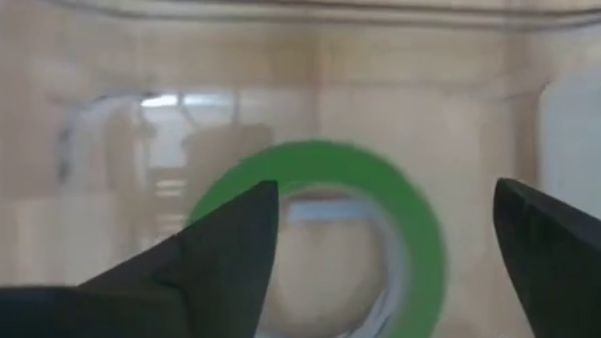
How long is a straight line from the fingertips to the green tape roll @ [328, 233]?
Approximately 11.5 centimetres

